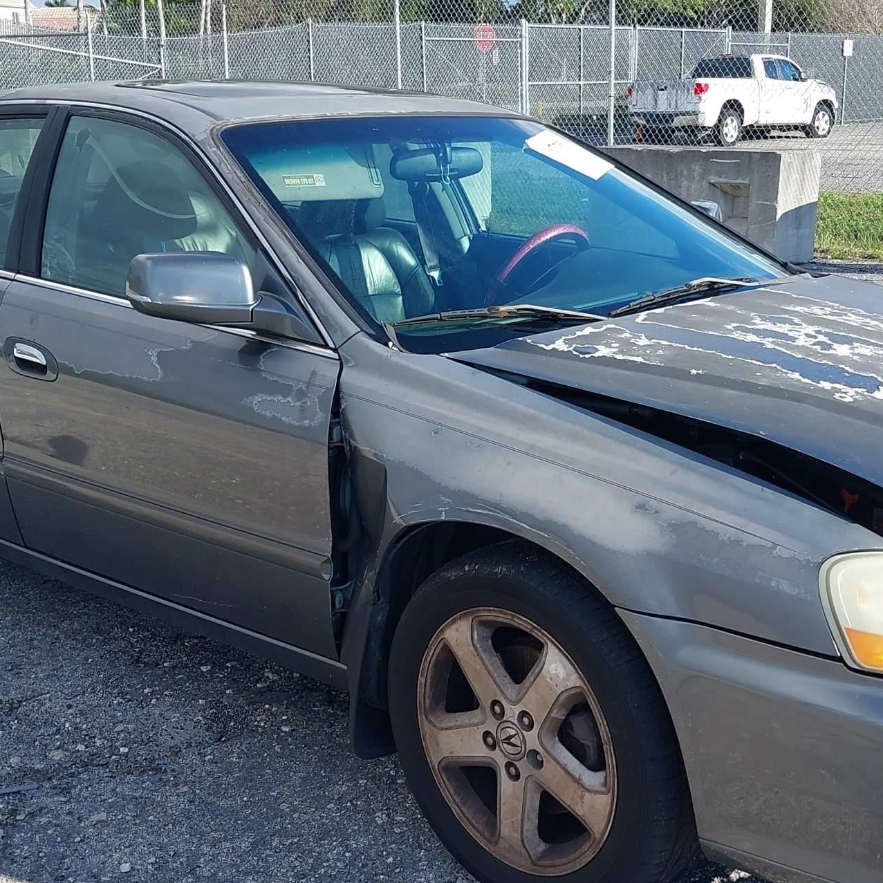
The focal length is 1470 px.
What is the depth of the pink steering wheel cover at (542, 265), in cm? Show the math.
Opposite edges: (488, 300), (579, 226)
True size: about 30.3 cm
Size in the image = sqrt((579 - 488)^2 + (300 - 226)^2) = 117 px
Depth = focal length * true size / size in the image = 1470 * 30.3 / 117 = 380.7 cm
